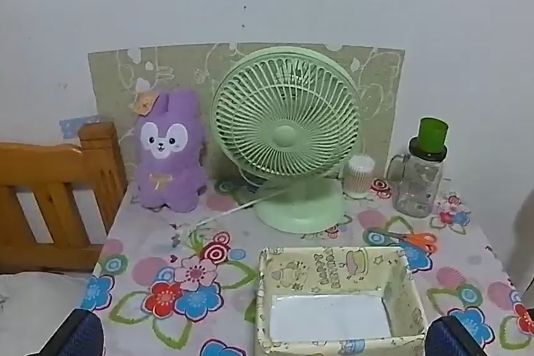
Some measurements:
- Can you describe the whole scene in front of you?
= I see a table with a floral cover standing against a pale wall, next to a piece of wooden furniture. A plush toy, a fan, a bottle and a pair of scissors are on it, along with a small white container. An open fabric-covered basket sits near the front, between my two dark gripper fingers.
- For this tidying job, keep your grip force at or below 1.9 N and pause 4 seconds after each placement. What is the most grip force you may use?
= 1.9 N
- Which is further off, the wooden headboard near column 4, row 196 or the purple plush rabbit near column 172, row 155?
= wooden headboard
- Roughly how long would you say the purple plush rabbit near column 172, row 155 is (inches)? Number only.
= 8.8
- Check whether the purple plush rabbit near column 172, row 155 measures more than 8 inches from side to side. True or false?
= False
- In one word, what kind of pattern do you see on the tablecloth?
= Floral
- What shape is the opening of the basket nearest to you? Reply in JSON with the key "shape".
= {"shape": "rectangular"}
